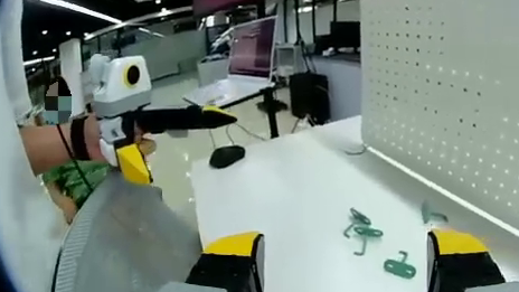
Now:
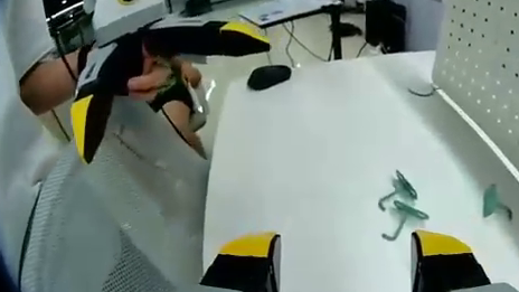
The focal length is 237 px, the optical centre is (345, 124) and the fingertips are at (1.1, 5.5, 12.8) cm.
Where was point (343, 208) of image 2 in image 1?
[318, 242]
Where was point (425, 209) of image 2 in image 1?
[379, 228]
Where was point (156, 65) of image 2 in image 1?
[144, 140]
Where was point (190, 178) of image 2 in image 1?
[182, 246]
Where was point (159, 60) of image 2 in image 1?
[147, 136]
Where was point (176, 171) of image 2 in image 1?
[171, 238]
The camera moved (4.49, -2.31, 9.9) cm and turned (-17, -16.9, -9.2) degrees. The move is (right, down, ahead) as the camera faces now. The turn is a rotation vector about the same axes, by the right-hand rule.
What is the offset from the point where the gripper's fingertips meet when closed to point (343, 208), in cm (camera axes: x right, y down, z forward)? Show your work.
Match in image 1: (318, 242)
Lens distortion: too large to triangulate
Estimated depth ≈ 25.9 cm
Right of the camera ≈ -0.1 cm
Down from the camera ≈ 9.6 cm
Offset = (right, down, depth) - fingertips = (-0.1, 9.6, 25.9) - (1.1, 5.5, 12.8) = (-1.2, 4.1, 13.1) cm
Would closing now pinch that exact spot? no
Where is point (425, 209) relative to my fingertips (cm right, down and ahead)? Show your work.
Match in image 1: (379, 228)
Lens distortion: too large to triangulate
Estimated depth ≈ 25.3 cm
Right of the camera ≈ 9.4 cm
Down from the camera ≈ 9.9 cm
Offset = (right, down, depth) - fingertips = (9.4, 9.9, 25.3) - (1.1, 5.5, 12.8) = (8.3, 4.4, 12.5) cm
Would closing now pinch that exact spot? no
